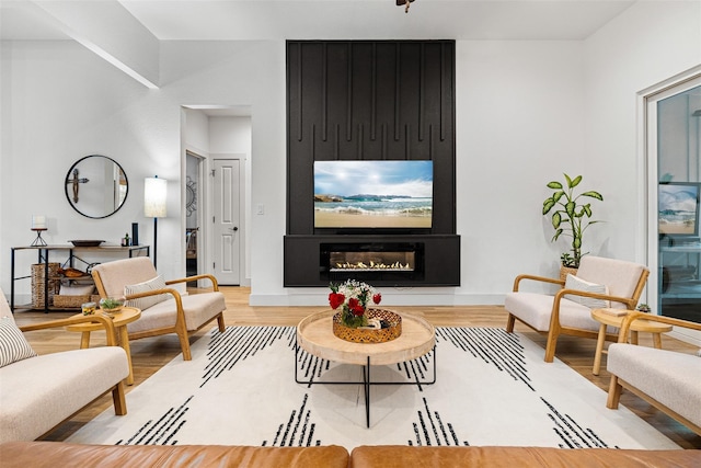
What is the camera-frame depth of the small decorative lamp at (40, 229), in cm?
457.4
